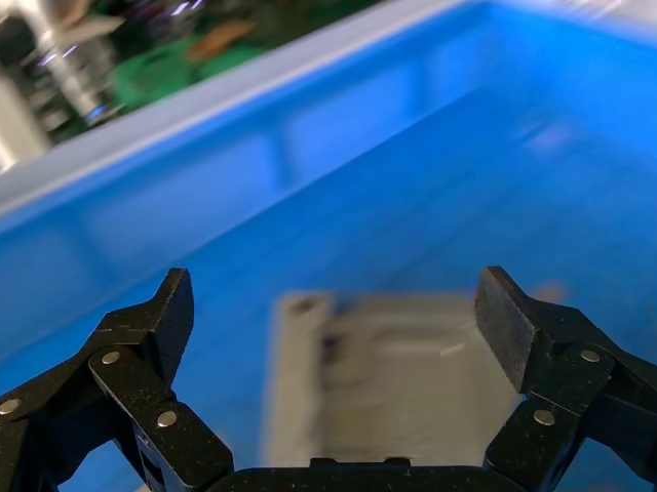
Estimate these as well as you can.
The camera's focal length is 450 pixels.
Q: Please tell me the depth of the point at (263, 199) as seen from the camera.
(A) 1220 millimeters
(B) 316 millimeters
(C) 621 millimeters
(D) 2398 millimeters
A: B
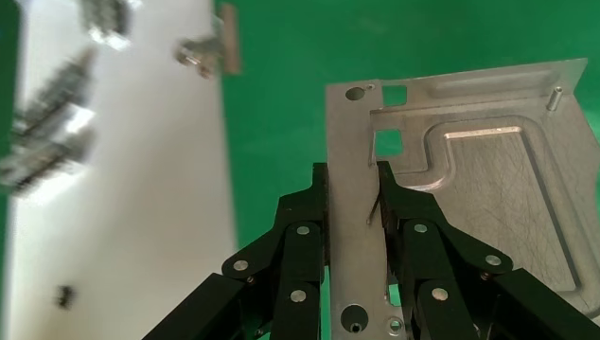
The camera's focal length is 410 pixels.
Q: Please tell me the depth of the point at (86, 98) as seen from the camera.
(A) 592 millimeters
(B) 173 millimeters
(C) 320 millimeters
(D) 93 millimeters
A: A
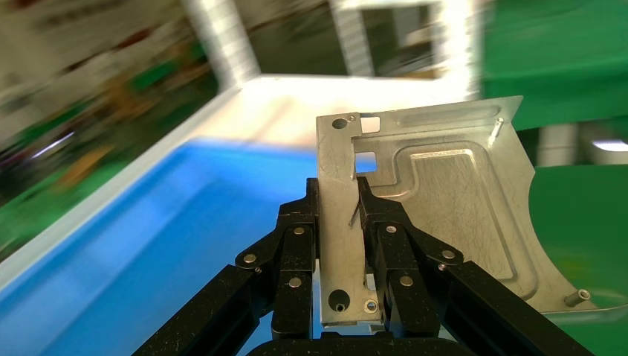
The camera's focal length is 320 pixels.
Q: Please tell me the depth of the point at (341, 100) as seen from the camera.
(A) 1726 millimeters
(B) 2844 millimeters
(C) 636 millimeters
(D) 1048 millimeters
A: C
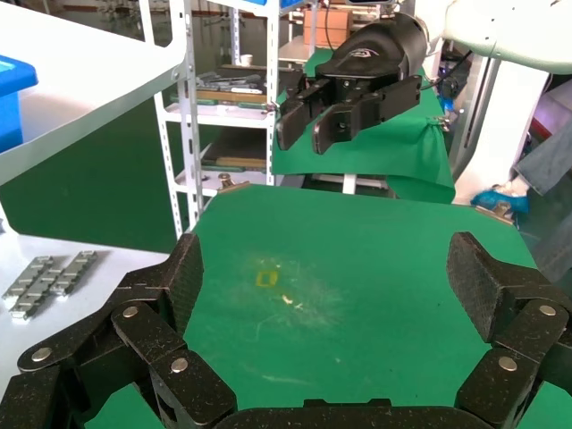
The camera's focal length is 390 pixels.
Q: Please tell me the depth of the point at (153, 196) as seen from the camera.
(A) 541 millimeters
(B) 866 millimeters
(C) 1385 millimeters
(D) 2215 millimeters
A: D
